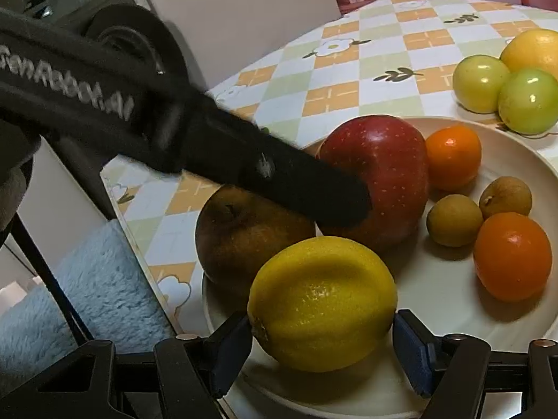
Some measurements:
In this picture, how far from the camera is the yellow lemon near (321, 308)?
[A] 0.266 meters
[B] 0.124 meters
[B] 0.124 meters
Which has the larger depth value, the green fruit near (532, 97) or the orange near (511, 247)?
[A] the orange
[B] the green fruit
[B] the green fruit
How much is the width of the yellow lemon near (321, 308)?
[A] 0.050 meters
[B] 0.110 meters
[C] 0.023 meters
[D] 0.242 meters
[A] 0.050 meters
